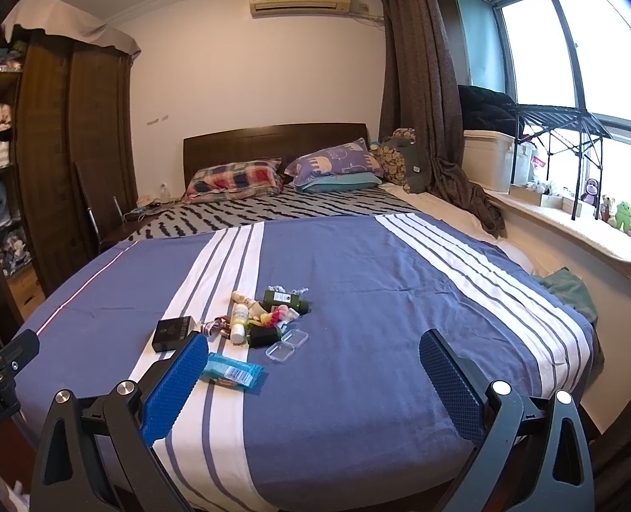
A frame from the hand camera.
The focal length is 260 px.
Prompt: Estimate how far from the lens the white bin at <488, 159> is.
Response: 1067mm

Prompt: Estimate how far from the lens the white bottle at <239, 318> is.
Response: 420mm

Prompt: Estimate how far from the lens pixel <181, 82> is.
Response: 1614mm

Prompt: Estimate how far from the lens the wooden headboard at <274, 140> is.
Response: 1866mm

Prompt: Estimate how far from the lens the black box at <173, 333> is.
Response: 386mm

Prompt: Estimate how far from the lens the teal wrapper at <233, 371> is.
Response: 306mm

